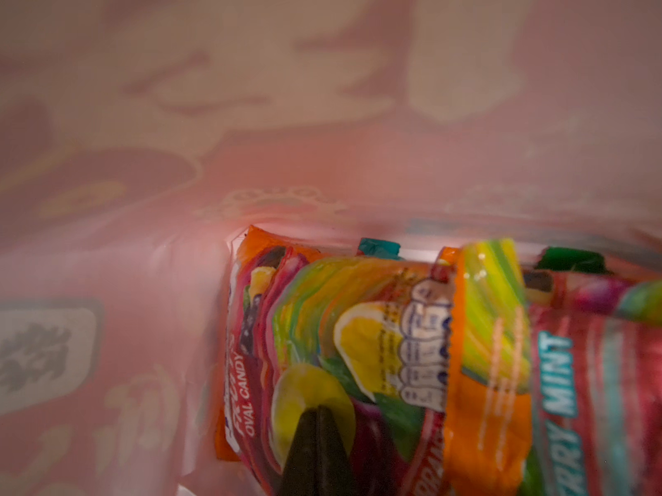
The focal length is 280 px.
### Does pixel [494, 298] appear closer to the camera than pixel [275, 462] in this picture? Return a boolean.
true

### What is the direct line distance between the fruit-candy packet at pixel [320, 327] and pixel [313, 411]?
2.5 centimetres

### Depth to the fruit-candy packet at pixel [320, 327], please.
9.0 centimetres

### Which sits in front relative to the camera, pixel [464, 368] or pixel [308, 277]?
pixel [464, 368]

